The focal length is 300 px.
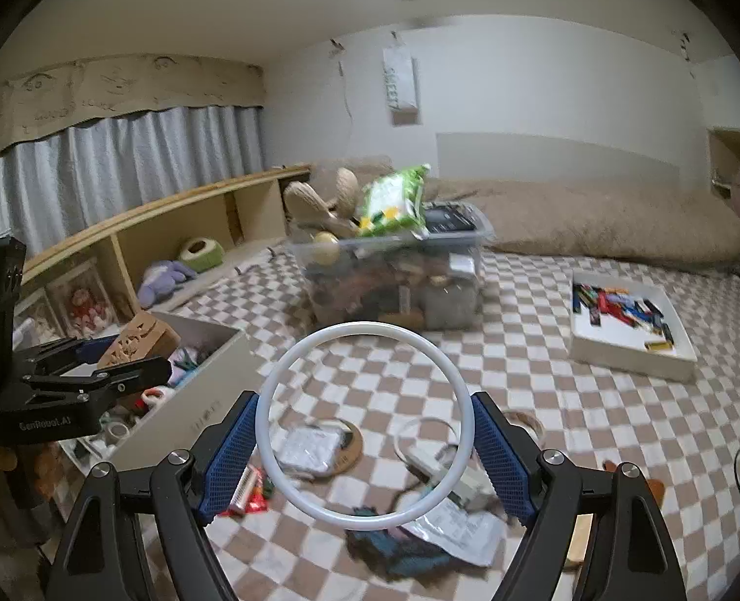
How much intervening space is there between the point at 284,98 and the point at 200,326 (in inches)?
52.49

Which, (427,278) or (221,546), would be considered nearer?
(221,546)

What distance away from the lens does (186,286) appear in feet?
2.665

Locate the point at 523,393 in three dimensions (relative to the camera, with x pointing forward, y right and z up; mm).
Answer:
(383, 223, -133)

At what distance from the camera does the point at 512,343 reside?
19.55 inches

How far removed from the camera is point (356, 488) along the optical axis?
0.944 ft

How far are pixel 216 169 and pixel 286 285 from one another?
76.7cm

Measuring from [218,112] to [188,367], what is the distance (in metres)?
1.227

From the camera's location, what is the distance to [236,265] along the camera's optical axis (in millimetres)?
937

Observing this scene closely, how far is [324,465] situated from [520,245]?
0.852 m

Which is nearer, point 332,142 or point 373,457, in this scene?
point 373,457

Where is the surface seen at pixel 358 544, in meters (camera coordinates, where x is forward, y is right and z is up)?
(0.204, -0.010, -0.216)

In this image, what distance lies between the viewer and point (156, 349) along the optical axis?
0.503 feet

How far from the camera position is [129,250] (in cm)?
75.7

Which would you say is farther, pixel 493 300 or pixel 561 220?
pixel 561 220

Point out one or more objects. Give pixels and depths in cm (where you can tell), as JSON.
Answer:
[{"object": "foil packet", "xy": [460, 536], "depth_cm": 20.1}, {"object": "white ring", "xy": [284, 369]}]

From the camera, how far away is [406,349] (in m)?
0.531

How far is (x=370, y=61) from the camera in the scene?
3.375ft
